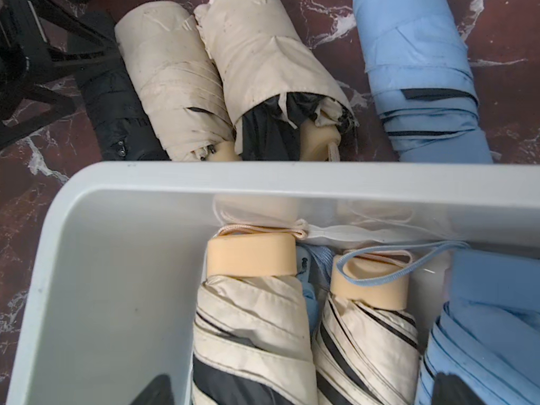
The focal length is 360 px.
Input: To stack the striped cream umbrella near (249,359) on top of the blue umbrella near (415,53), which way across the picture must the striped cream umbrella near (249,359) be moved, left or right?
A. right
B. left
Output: A.
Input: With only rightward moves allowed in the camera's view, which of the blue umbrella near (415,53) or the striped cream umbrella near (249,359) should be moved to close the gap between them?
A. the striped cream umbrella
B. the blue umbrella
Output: A.
